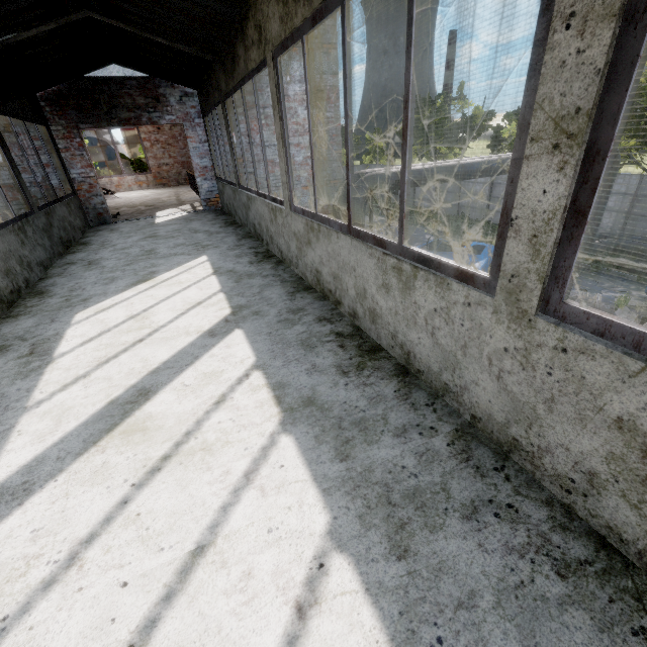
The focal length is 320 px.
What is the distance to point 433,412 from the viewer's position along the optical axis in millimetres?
2002

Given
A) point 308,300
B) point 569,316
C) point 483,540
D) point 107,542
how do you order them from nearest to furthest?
point 569,316 → point 483,540 → point 107,542 → point 308,300

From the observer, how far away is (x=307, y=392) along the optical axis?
2.25 meters

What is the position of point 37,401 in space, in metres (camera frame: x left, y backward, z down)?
(2.09, -2.37, 0.57)

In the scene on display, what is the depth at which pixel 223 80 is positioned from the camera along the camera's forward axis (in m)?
5.34

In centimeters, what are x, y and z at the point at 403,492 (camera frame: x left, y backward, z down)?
(-39, -157, 82)

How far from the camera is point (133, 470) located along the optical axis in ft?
5.86

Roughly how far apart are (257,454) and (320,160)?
10349 millimetres

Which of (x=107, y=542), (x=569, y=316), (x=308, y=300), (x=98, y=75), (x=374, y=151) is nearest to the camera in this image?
(x=569, y=316)

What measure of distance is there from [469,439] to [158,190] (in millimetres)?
18378

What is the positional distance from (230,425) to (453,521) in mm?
1323

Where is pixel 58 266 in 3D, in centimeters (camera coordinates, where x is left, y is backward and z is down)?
(448, -546, -96)

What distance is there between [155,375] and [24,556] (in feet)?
4.19

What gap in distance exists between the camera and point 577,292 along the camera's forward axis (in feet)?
22.2

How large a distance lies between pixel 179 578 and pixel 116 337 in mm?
2488

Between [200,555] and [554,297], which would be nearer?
[554,297]

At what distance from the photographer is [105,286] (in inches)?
174

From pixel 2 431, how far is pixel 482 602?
2.87 metres

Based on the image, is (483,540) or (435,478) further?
(435,478)

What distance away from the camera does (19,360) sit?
2.89 metres

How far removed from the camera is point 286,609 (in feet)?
3.96

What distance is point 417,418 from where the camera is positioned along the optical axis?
6.48 feet

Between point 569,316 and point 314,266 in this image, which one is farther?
point 314,266
